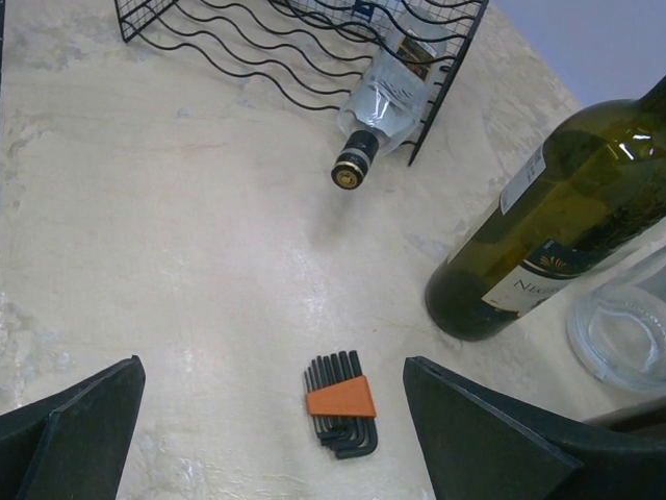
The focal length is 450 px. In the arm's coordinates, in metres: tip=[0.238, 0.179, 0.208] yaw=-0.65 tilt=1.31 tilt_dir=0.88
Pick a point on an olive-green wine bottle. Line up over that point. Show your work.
Olive-green wine bottle: pixel (605, 177)
Going straight down, the gripper lands at: (235, 463)
Offset right in the picture ≈ 0.175 m
Offset up in the picture ≈ 0.109 m
Picture right, in the arm's axes = (cos(yaw), sin(yaw)) = (cos(-0.65), sin(-0.65)) = (0.796, -0.605)
Picture up, in the arm's axes = (-sin(yaw), cos(yaw)) = (0.605, 0.796)
Move = offset right * picture right + offset up * picture up = 0.175 * (0.796, -0.605) + 0.109 * (0.605, 0.796) = (0.205, -0.019) m
Target = tip + move = (0.238, 0.179) + (0.205, -0.019) = (0.443, 0.160) m
Distance to move = sqrt(0.205^2 + (-0.019)^2) = 0.206 m
Already lined up (within 0.02 m)? 0.206 >= 0.02, so no
